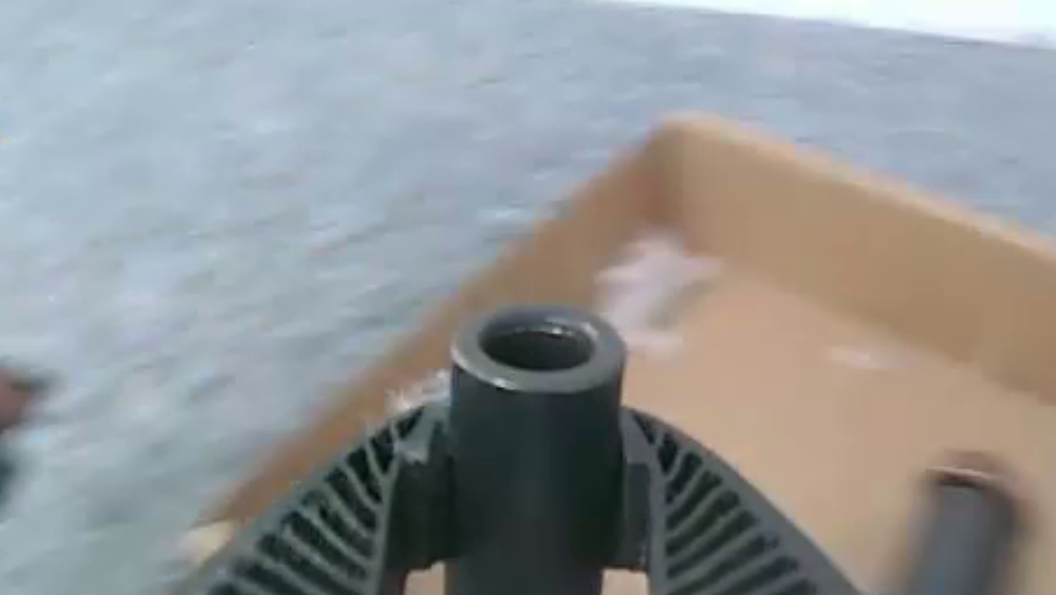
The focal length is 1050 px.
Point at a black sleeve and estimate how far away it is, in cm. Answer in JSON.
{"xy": [532, 416], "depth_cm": 10.4}
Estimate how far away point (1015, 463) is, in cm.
22.4
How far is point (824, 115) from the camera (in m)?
0.35
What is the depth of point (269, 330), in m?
0.27
